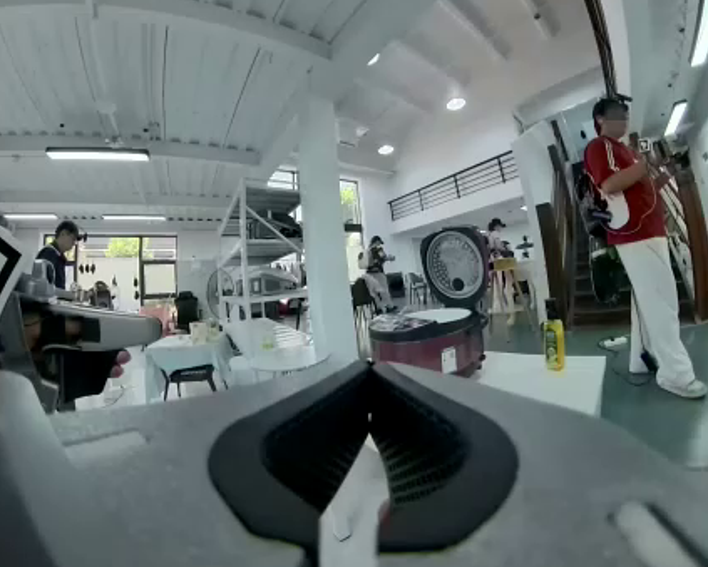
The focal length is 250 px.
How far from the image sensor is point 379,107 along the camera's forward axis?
18.373ft

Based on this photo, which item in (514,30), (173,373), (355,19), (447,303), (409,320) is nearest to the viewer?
(409,320)

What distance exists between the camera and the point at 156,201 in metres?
3.87

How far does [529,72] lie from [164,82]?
23.679 ft

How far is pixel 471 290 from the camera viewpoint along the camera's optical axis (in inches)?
30.73

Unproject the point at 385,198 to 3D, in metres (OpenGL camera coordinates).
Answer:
(1.043, 2.823, -7.999)

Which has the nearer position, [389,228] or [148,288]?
[148,288]

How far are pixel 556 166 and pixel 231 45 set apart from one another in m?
4.72

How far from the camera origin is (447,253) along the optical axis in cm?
82.9

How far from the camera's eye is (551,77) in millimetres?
3645

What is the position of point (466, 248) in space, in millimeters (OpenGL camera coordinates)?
(359, 106, -757)

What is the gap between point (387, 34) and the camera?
3.712 ft

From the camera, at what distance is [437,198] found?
6.87m

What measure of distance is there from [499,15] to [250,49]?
213.39 inches

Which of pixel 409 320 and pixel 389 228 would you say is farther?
pixel 389 228

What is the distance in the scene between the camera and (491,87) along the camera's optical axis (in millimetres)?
4749

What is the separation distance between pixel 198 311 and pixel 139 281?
6.108 feet

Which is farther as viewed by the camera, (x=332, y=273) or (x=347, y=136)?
(x=347, y=136)

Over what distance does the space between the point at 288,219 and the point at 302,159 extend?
1.611 feet

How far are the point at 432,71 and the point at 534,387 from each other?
6674mm

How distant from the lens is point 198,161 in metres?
2.64

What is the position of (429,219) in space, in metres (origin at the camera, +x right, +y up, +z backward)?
(2.195, 1.824, -6.981)

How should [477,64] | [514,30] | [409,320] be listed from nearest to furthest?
1. [409,320]
2. [514,30]
3. [477,64]
